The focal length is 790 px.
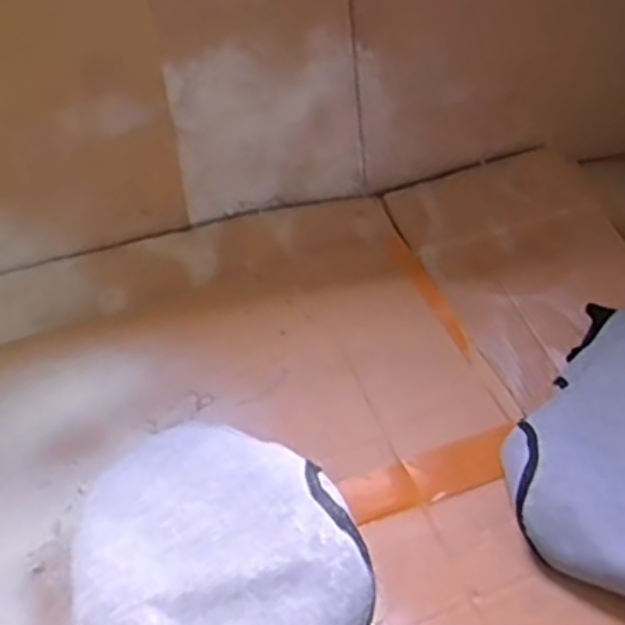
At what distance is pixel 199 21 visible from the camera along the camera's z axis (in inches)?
39.11

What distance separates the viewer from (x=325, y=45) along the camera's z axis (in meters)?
1.04

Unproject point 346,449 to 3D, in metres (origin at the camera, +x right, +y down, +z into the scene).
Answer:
(0.037, 0.144, 0.858)

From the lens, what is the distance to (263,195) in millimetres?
1151

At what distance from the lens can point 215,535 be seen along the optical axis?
1.884 feet

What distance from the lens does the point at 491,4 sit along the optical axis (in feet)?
3.76

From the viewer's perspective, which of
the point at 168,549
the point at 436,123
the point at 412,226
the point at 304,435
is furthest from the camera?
the point at 436,123

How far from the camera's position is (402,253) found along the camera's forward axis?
107.0cm

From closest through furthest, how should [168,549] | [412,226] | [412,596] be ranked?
1. [168,549]
2. [412,596]
3. [412,226]

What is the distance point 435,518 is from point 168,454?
0.27m

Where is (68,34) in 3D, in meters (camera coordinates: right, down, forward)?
(-0.298, -0.340, 0.963)

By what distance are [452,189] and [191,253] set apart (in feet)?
1.30

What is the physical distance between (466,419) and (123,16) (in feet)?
2.08

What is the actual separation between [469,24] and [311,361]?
1.937 ft

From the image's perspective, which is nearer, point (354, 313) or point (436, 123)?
point (354, 313)

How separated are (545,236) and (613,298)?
13.8 centimetres

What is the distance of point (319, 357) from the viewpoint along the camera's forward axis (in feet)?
3.09

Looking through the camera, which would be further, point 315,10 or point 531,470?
point 315,10

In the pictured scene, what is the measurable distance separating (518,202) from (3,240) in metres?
0.72

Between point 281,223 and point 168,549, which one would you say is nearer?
point 168,549

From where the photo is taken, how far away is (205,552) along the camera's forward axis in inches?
22.22

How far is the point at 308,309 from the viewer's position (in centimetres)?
99.9

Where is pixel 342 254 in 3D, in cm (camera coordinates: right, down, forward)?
(4.0, -7.9, 107.3)
